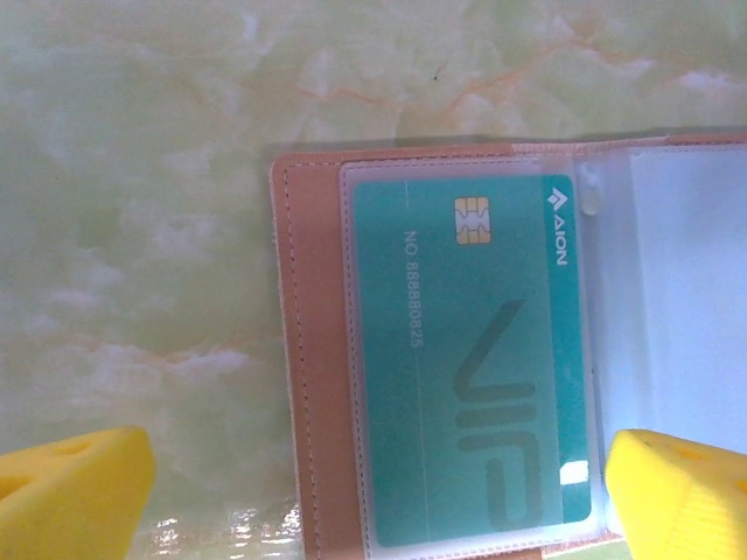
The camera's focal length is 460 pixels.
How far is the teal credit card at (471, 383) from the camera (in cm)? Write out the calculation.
Real size ≈ 8.7 cm
Endpoints: (460, 178), (480, 535)
Apparent size = √((480 − 460)² + (535 − 178)²) = 358 px
Distance from the camera = focal length × real size ÷ apparent size = 460 × 8.7 ÷ 358 = 11.2 cm
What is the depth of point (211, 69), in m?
0.111
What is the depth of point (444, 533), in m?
0.110
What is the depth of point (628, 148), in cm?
12.0
